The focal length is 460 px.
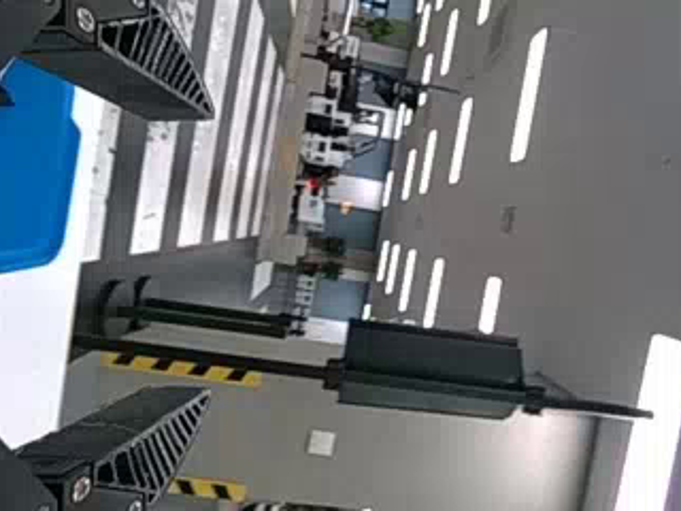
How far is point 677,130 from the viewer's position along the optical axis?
219.1 centimetres

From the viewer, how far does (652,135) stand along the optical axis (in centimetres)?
238.2

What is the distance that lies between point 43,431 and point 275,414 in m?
1.916

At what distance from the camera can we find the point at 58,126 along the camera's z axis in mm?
392

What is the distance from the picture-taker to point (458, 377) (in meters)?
1.713

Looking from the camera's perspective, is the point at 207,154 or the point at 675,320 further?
the point at 207,154

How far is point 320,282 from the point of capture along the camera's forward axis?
41.086ft

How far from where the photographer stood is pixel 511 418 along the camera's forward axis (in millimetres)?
2430

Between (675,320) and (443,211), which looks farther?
(443,211)

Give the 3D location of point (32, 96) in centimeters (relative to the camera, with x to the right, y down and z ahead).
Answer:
(-24.4, -12.7, 38.8)

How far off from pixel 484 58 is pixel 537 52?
1.816 m

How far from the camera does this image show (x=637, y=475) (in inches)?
82.63

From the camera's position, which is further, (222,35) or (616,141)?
(222,35)

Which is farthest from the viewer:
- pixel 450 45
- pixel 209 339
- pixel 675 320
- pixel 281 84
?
pixel 450 45

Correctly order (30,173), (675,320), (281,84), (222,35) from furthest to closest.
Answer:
(281,84), (222,35), (675,320), (30,173)

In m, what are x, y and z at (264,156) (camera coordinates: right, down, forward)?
(-0.936, -1.250, 5.904)

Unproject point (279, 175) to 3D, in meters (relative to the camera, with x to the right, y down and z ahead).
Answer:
(-0.866, -1.167, 6.823)

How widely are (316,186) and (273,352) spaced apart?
22.981 feet

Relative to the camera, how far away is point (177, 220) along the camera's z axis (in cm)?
312.7

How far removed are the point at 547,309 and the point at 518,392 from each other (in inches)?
70.64

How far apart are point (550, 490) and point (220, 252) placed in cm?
329.3

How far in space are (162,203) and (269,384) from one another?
1.274 m

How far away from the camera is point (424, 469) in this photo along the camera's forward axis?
241.6 centimetres
